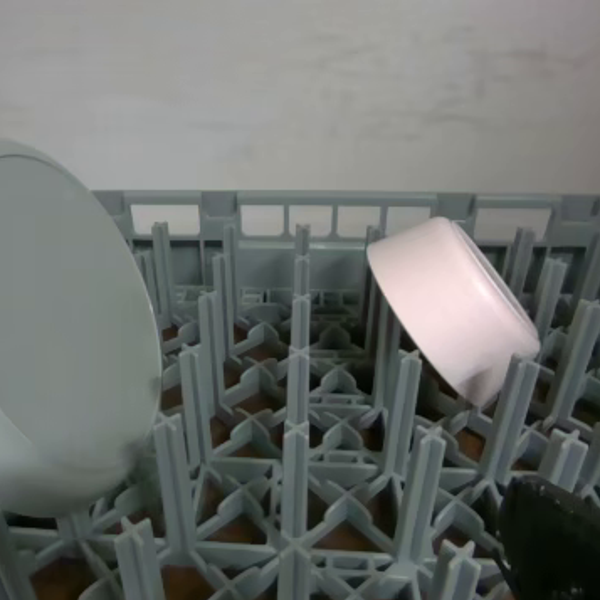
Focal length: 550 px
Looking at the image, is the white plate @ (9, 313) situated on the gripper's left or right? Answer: Left.
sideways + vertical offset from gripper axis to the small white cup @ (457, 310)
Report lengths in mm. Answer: Right 112 mm / down 54 mm.
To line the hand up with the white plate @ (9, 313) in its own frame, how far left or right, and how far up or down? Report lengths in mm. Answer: Left 96 mm / down 25 mm.
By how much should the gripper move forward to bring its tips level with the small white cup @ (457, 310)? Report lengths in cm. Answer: 19.2 cm.
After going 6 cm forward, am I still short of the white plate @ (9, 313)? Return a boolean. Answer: True
